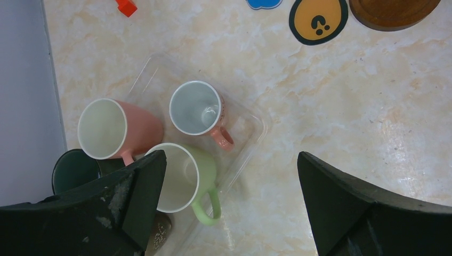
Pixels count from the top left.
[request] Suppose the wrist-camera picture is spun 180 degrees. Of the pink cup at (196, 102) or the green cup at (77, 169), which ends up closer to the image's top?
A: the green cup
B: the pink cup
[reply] A
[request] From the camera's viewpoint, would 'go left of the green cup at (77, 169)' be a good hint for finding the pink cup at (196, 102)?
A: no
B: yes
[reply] A
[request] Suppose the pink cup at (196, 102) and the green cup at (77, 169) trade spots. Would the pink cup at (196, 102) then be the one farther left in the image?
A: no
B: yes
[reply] B
